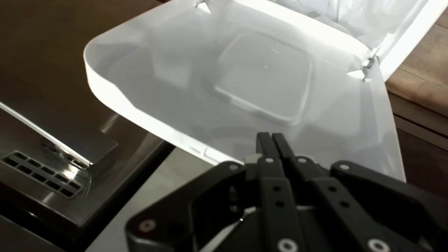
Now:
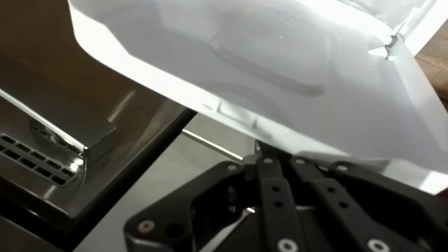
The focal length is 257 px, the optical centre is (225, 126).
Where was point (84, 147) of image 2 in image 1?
[90, 163]
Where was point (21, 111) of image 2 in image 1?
[31, 129]
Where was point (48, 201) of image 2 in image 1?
[58, 212]
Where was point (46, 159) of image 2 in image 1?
[55, 173]
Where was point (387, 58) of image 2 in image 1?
[364, 80]
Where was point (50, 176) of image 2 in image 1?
[59, 189]
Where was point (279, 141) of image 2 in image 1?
hidden
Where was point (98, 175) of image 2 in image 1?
[102, 188]
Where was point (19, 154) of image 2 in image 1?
[31, 169]
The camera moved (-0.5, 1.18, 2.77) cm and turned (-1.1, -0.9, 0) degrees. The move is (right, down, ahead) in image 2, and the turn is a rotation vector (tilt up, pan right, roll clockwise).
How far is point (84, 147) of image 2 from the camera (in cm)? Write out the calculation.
Same point in image 1: (90, 163)
Lens distortion: small
With the camera's turn undone = (90, 163) rotated by (1.1, 0.9, 0) degrees = (95, 158)
Disparity in x = 95 - 84 = 11 px
Pixels from centre = 95 - 225 = -130 px
Depth = (focal length * move right - pixels from centre * move ahead) / disparity = (257 * (-0.5) - (-130) * 2.77) / 11 = (-128.5 - (-360.1)) / 11 = 231.6 / 11 = 21.1 cm
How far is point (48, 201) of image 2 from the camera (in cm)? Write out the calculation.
Same point in image 1: (58, 212)
Lens distortion: small
With the camera's turn undone = (58, 212) rotated by (1.1, 0.9, 0) degrees = (65, 206)
Disparity in x = 65 - 48 = 17 px
Pixels from centre = 65 - 225 = -160 px
Depth = (focal length * move right - pixels from centre * move ahead) / disparity = (257 * (-0.5) - (-160) * 2.77) / 17 = (-128.5 - (-443.2)) / 17 = 314.7 / 17 = 18.5 cm
